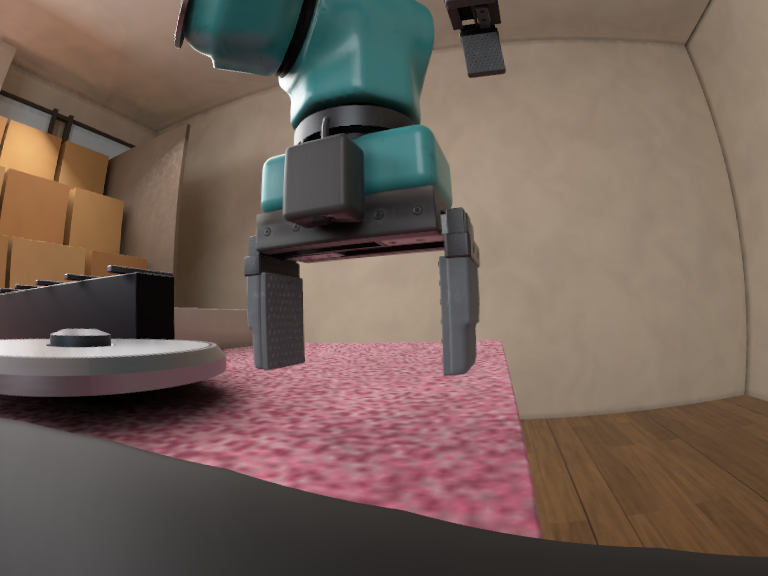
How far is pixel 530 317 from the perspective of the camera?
2.525m

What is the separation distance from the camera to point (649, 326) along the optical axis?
225.9 centimetres

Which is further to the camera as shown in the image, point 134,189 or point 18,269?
point 134,189

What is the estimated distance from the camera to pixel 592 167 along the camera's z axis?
8.013 feet

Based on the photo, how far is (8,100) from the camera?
1.851 metres

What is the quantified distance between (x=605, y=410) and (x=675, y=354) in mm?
679

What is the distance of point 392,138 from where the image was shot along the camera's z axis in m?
0.166

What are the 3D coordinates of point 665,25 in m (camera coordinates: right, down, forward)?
(2.362, -2.203, 2.021)

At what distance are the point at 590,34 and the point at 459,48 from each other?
117.5cm

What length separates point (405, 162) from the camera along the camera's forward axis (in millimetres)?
163

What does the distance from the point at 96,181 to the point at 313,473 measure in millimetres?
3741

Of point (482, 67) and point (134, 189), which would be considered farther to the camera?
point (134, 189)

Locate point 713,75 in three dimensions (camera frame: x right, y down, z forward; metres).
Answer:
(2.699, -1.741, 1.927)

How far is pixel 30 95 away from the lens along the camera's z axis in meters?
2.101

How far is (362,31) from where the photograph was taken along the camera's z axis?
16.8 centimetres

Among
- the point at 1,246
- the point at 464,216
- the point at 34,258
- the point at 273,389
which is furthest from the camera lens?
the point at 34,258

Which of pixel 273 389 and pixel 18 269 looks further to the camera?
pixel 18 269

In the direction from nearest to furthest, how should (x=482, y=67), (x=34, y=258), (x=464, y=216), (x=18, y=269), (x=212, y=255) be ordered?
(x=464, y=216)
(x=482, y=67)
(x=18, y=269)
(x=34, y=258)
(x=212, y=255)

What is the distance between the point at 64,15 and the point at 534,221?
3.975 meters

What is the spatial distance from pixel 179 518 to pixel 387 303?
110.46 inches

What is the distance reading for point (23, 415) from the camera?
142 millimetres

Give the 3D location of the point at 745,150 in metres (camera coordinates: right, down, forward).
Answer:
(2.697, -1.026, 1.787)

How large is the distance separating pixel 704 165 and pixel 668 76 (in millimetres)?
843
